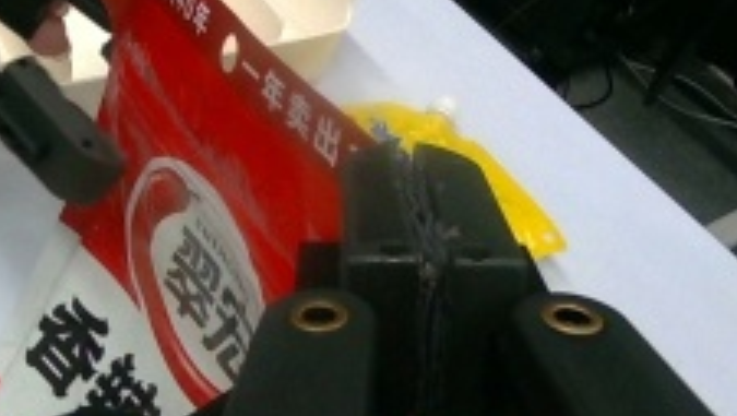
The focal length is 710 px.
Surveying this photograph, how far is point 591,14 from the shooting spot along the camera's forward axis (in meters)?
1.657

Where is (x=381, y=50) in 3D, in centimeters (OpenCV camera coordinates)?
(0.9, -11.8, 53.0)

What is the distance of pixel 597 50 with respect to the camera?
1.847 m

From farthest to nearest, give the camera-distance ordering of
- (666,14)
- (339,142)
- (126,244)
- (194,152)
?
(666,14), (126,244), (194,152), (339,142)

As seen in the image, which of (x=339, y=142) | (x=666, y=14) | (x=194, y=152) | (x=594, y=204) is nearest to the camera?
(x=339, y=142)

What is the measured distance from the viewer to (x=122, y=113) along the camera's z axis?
0.175m

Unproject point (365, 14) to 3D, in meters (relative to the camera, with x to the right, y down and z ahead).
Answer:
(-0.003, -0.154, 0.559)

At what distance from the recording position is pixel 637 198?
510mm

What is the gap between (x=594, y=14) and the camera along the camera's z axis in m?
1.690

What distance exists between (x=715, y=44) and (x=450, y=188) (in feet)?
7.373

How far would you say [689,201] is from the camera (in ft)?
5.544

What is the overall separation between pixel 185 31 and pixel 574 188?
388 mm

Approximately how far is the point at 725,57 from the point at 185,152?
7.279ft

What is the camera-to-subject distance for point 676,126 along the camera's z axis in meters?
1.900

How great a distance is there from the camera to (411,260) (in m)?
0.079

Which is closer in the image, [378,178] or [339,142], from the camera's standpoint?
[378,178]

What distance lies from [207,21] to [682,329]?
38.1cm

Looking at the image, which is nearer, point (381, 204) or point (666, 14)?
point (381, 204)

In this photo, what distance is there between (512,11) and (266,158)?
5.267ft

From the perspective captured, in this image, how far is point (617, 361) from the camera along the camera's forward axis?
0.216 ft

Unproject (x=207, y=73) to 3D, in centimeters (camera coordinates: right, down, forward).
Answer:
(-3.4, -2.9, 15.0)

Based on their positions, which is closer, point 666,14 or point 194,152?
point 194,152

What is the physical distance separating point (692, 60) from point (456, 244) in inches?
89.71
